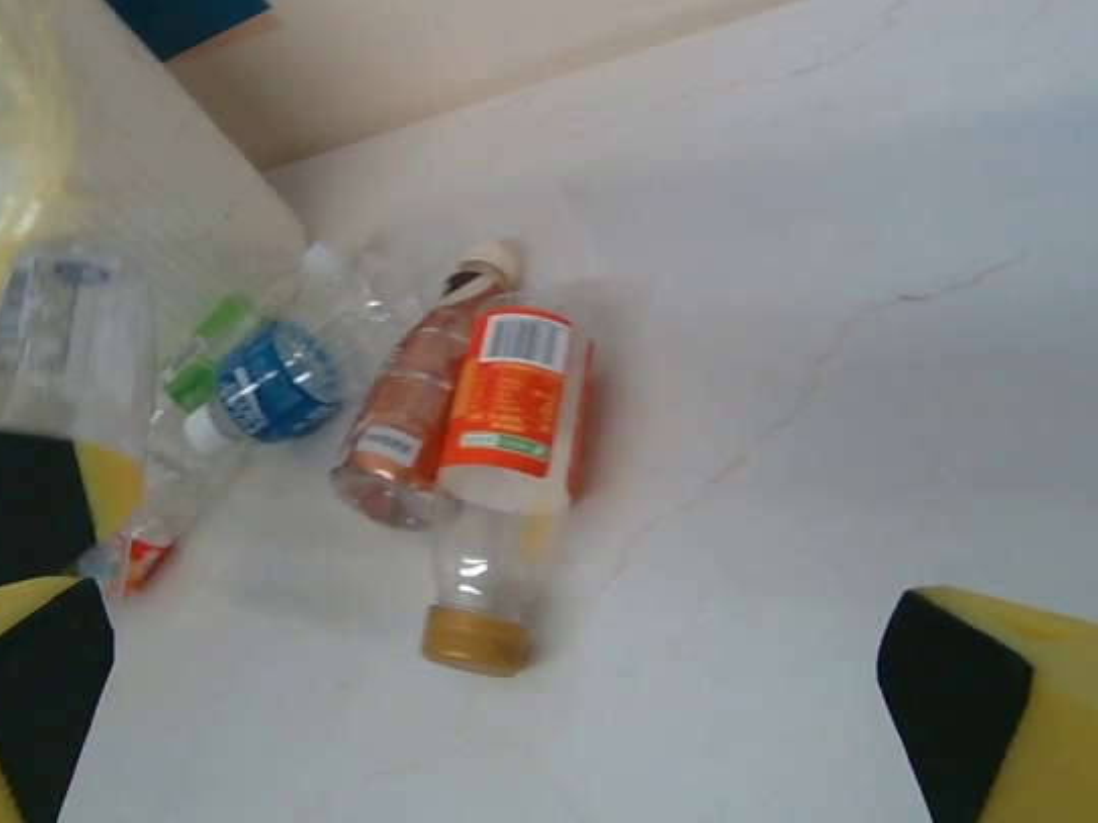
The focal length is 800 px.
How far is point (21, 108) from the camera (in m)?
0.422
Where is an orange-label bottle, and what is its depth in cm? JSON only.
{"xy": [508, 403], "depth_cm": 33.0}
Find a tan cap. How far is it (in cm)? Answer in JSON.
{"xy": [476, 642], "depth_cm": 29.5}
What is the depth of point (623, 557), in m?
0.325
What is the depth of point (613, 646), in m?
0.305
